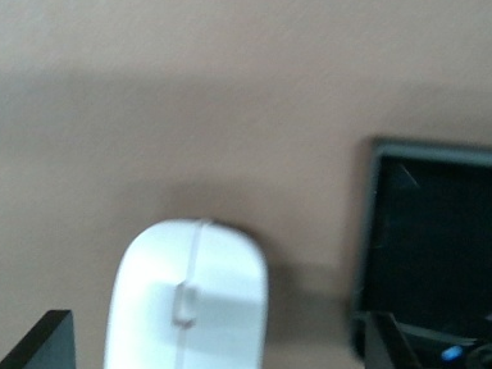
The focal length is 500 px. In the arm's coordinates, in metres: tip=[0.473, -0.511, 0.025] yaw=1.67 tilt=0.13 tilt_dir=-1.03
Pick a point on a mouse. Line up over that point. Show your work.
Mouse: pixel (185, 336)
Going straight down, the gripper lands at: (225, 325)
Error right in the image: about -0.015 m
Error up in the image: about -0.005 m
Image right, in the arm's axes = (cos(yaw), sin(yaw)) = (cos(1.67), sin(1.67)) = (-0.099, 0.995)
Image up, in the arm's axes = (-sin(yaw), cos(yaw)) = (-0.995, -0.099)
Move = error right * image right + error up * image up = -0.015 * (-0.099, 0.995) + (-0.005) * (-0.995, -0.099) = (0.006, -0.014) m
Goal = tip + move = (0.473, -0.511) + (0.006, -0.014) = (0.479, -0.525) m
Distance to move = sqrt(0.006^2 + (-0.014)^2) = 0.015 m
Lined up before moving (within 0.02 m)? 0.015 < 0.02, so yes
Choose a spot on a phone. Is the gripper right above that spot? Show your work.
Phone: pixel (468, 256)
Going straight down, the gripper lands at: (225, 325)
Error right in the image: about 0.083 m
Error up in the image: about 0.024 m
Image right, in the arm's axes = (cos(yaw), sin(yaw)) = (cos(1.67), sin(1.67)) = (-0.099, 0.995)
Image up, in the arm's axes = (-sin(yaw), cos(yaw)) = (-0.995, -0.099)
Move = error right * image right + error up * image up = 0.083 * (-0.099, 0.995) + 0.024 * (-0.995, -0.099) = (-0.032, 0.080) m
Goal = tip + move = (0.473, -0.511) + (-0.032, 0.080) = (0.441, -0.431) m
Distance to move = sqrt((-0.032)^2 + 0.080^2) = 0.086 m
Lined up (within 0.02 m)? 0.086 >= 0.02, so no
